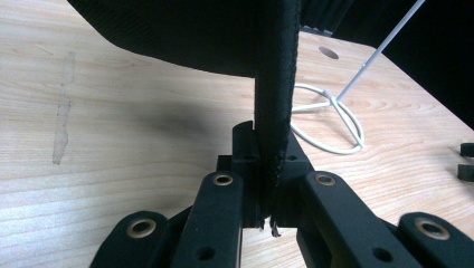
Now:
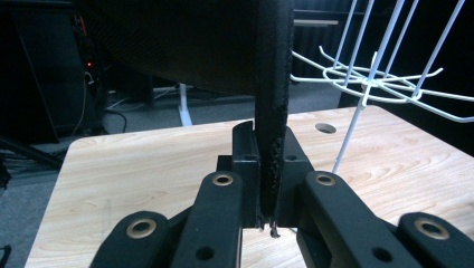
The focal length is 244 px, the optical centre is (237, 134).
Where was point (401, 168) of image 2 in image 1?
[396, 105]
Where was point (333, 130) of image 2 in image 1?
[336, 57]
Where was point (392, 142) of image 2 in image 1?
[389, 83]
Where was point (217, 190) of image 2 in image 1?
on the gripper
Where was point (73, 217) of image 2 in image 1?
[13, 58]
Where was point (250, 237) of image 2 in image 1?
hidden
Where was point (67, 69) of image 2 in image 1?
out of view
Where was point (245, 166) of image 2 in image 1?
on the gripper
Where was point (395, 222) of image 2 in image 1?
[390, 148]
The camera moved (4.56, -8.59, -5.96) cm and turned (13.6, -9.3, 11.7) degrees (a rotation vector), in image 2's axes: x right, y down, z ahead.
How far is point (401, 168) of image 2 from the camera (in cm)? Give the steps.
In image 1: (396, 105)
Lens distortion: small
Corrected for the turn = (396, 105) rotated by (-13.6, 9.3, -11.7) degrees = (451, 123)
Shift in x = 451 - 401 = 50 px
Pixels from centre = 451 - 237 = 214 px
Depth = (focal length * move right - pixels from centre * move ahead) / shift = (244 * 4.56 - 214 * (-5.96)) / 50 = (1112.64 - (-1275.44)) / 50 = 2388.08 / 50 = 47.8 cm
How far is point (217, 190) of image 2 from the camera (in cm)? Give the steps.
In image 1: it moves with the camera, so can't triangulate
Estimated depth ~ 6.9 cm
